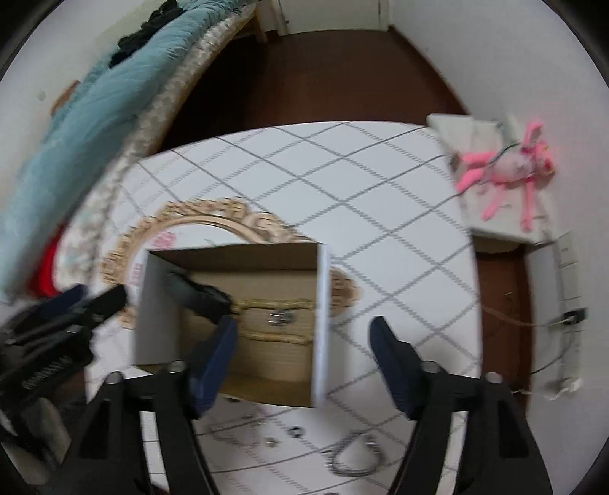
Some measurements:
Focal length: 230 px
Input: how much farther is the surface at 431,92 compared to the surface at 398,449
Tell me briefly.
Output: Depth difference is 703 mm.
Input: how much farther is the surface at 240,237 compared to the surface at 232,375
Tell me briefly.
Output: Depth difference is 54 mm.
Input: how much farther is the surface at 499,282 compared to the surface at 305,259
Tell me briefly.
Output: Depth difference is 364 mm.
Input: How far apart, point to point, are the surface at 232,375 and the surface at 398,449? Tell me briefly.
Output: ~190 mm
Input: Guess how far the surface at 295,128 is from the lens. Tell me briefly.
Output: It's roughly 298 mm from the lens.
